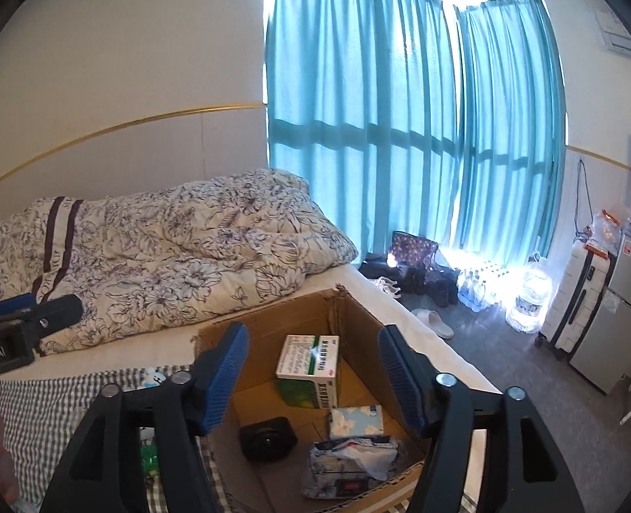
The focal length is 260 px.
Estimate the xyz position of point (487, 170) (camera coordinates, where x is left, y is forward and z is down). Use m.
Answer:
(-1.385, 1.670, -0.694)

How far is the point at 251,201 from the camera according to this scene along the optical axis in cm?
77.7

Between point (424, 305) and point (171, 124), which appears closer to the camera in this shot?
point (171, 124)

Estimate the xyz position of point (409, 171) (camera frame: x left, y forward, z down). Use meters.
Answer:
(-0.700, 1.769, -0.635)

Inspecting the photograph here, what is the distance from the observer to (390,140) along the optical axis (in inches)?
61.97

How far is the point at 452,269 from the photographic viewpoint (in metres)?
1.778

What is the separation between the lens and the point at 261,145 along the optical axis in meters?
1.224

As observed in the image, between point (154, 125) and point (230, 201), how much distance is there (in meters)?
0.708

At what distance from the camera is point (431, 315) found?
1.442m

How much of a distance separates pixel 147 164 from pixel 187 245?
0.691 m

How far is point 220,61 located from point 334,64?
0.652 meters

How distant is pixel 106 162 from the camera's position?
35.52 inches

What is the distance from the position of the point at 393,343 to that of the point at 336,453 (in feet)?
0.719

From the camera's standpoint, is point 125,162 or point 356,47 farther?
point 356,47

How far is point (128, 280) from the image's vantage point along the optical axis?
0.567 meters

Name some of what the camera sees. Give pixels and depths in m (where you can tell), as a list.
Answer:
- small fridge (621, 314)
- floral tissue pack (352, 460)
- white suitcase (574, 309)
- slipper (434, 322)
- green-and-white medicine box (310, 362): 0.323 m
- blue tissue pack (356, 423): 0.293 m

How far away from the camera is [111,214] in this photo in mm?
768

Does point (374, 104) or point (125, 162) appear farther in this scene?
point (374, 104)
